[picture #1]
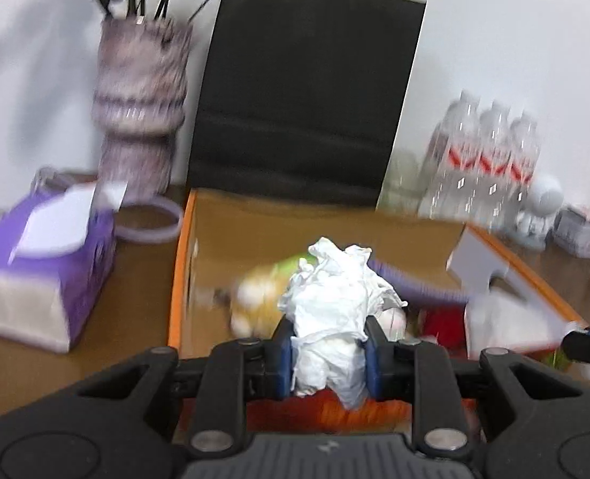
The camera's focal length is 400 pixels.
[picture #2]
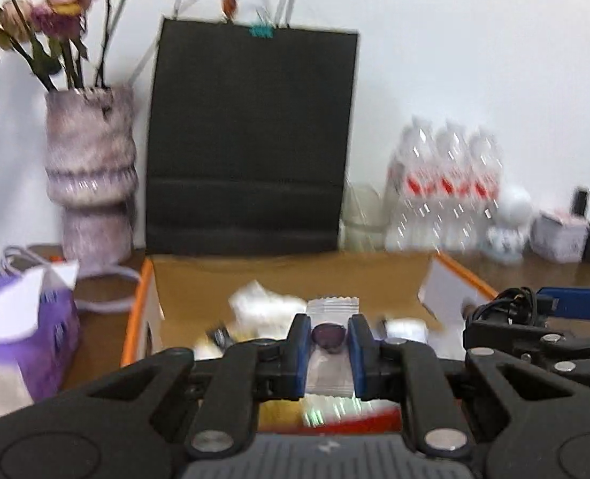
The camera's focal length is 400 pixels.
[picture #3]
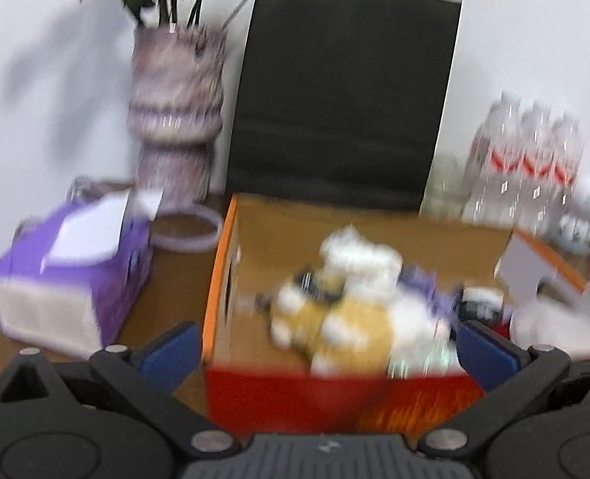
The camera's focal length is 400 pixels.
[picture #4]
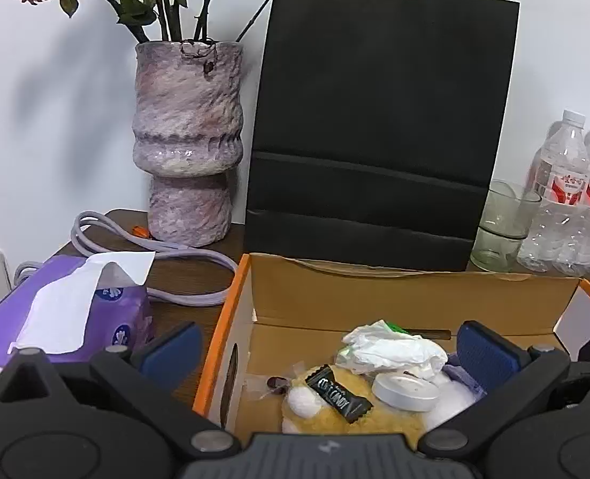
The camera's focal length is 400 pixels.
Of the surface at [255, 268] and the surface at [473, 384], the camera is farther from the surface at [255, 268].
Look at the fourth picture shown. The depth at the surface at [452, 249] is 41.3 centimeters.
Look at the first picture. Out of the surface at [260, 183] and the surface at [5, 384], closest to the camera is the surface at [5, 384].
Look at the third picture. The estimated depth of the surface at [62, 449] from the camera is 5.1 centimeters.
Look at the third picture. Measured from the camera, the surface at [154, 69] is 42.7 centimeters away.
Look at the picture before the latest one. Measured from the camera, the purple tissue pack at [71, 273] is 24.0 centimeters away.
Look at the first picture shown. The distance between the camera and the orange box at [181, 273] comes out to 25.6 centimeters.
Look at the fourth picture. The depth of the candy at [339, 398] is 20.4 centimeters.
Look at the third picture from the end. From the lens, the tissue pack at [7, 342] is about 22.3 centimeters away.
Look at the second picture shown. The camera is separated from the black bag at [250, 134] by 46.9 centimeters.
